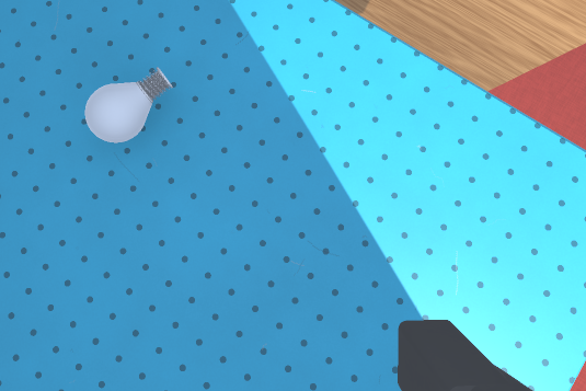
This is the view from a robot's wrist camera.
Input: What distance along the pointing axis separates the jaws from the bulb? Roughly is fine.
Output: 109 mm
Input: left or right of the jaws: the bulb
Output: left
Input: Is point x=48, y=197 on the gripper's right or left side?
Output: left
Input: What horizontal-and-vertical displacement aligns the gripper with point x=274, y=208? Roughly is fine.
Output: right: 26 mm / up: 1 mm
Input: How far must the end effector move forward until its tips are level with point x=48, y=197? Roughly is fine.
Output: 128 mm
